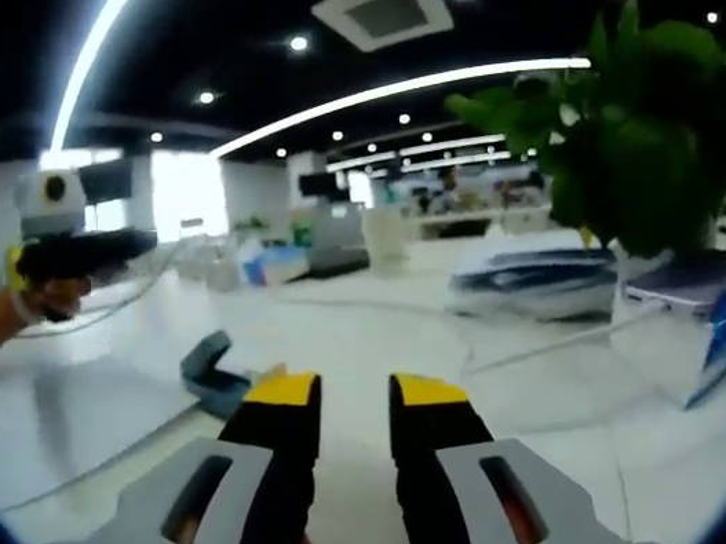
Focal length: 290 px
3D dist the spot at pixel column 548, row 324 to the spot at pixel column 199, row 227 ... 0.826m.
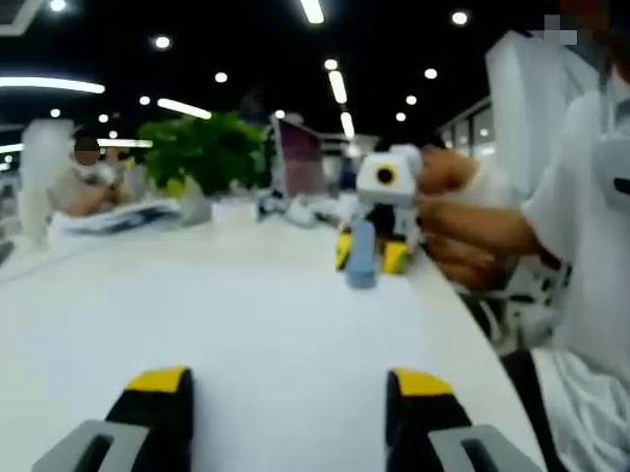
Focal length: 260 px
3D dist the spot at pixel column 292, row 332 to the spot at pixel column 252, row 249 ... 0.207m.
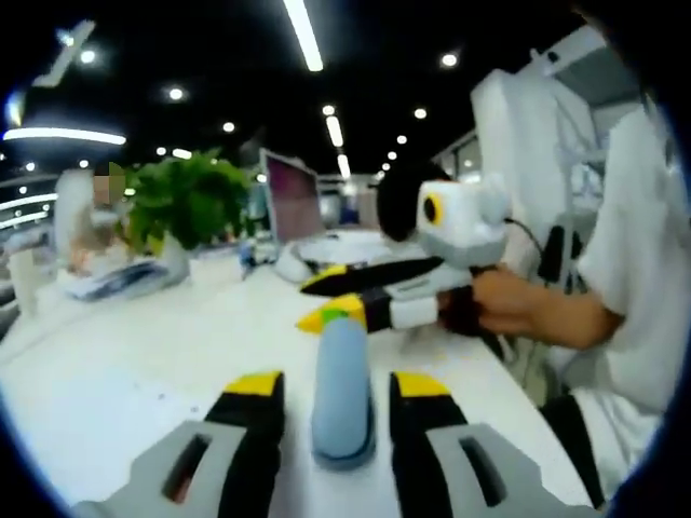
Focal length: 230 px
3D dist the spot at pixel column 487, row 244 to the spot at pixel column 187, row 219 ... 0.418m.
